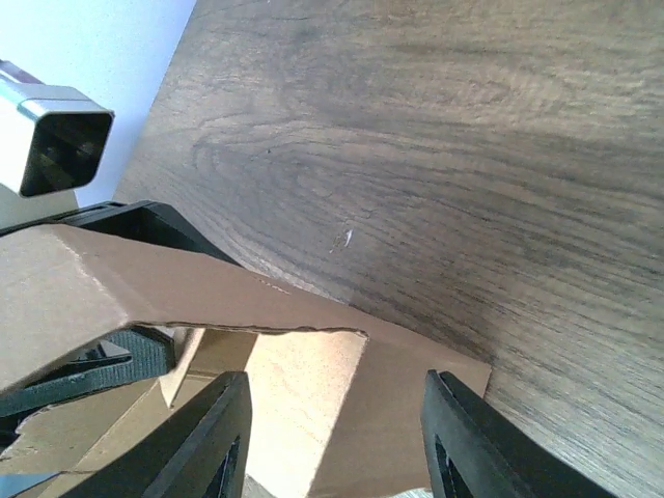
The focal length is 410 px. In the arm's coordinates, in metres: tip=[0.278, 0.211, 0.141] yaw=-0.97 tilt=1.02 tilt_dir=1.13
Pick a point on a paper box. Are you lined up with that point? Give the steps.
Paper box: pixel (337, 372)
Going straight down, the gripper lands at: (516, 405)
Offset right in the image ≈ -0.019 m
Offset up in the image ≈ 0.008 m
Image right, in the arm's axes = (cos(yaw), sin(yaw)) = (cos(-0.97), sin(-0.97)) = (0.565, -0.825)
Image up, in the arm's axes = (-sin(yaw), cos(yaw)) = (0.825, 0.565)
Move = offset right · image right + offset up · image up = -0.019 · (0.565, -0.825) + 0.008 · (0.825, 0.565) = (-0.004, 0.020) m
Goal = tip + move = (0.278, 0.211) + (-0.004, 0.020) = (0.274, 0.231) m
Distance to move = √((-0.004)² + 0.020²) = 0.02040 m
Lined up (within 0.02 m)? 0.02040 ≥ 0.02, so no
